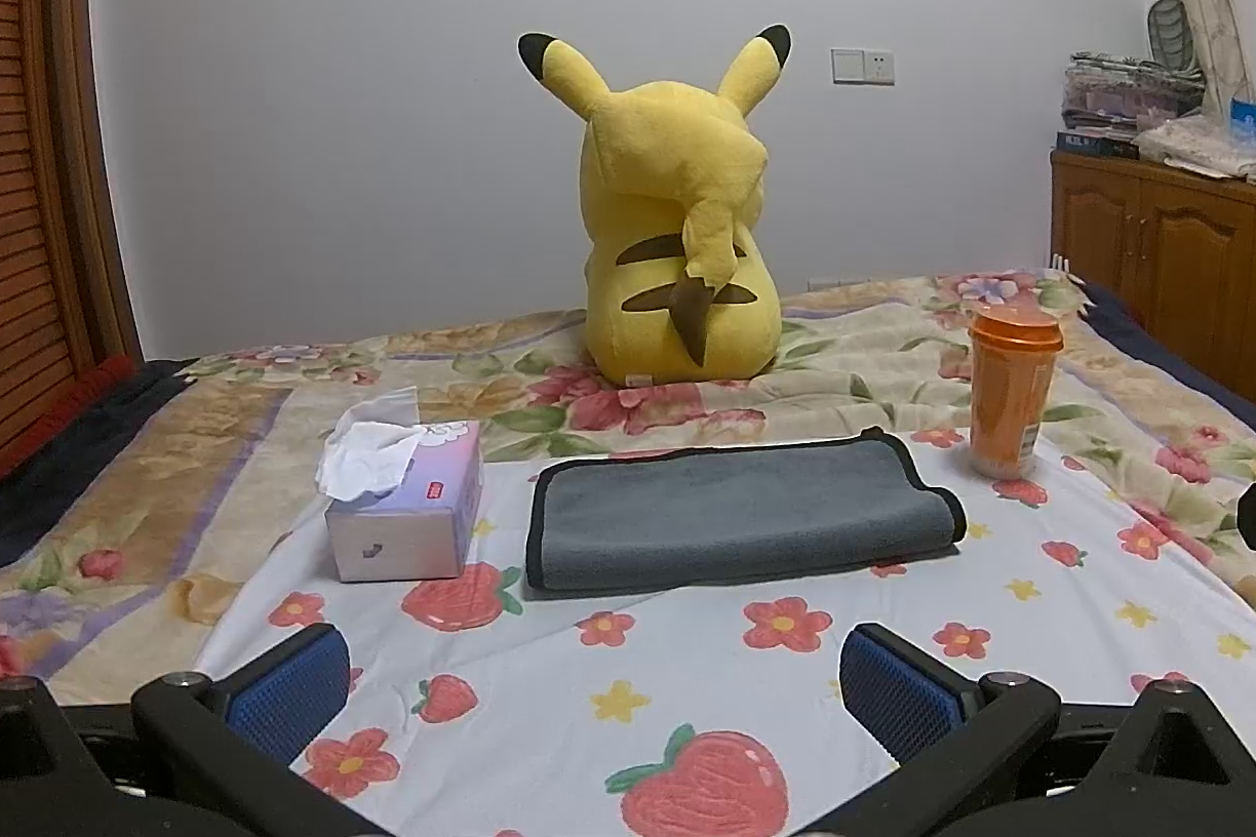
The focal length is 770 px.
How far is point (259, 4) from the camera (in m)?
1.50
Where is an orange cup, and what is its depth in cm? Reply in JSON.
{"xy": [1012, 344], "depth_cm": 53.4}
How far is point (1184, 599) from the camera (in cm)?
40.0
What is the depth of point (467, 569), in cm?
52.5
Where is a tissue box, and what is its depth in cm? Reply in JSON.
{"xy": [414, 529], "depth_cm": 49.9}
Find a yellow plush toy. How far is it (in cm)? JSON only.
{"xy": [681, 292], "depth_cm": 81.6}
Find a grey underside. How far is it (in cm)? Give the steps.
Location: (641, 524)
Endpoints: (540, 534), (940, 495)
Size in the image = sqrt((940 - 540)^2 + (534 - 495)^2) = 402 px
Actual size ≈ 28.5 cm
Depth = focal length * actual size / size in the image = 770 * 28.5 / 402 = 54.6 cm
